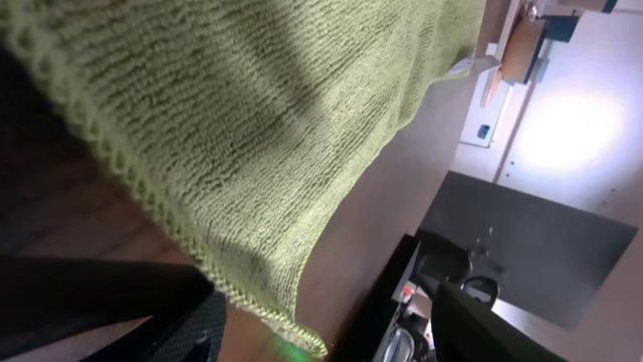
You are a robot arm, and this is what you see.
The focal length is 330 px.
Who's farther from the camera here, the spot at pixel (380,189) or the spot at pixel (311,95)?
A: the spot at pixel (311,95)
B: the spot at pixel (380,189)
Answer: B
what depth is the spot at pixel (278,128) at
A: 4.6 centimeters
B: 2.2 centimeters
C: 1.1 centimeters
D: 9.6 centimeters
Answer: D
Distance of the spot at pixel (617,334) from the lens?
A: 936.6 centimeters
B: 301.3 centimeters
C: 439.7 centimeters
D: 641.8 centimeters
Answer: B
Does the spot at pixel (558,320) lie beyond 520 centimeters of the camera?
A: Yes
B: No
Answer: B
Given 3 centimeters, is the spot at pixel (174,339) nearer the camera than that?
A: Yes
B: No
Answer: B
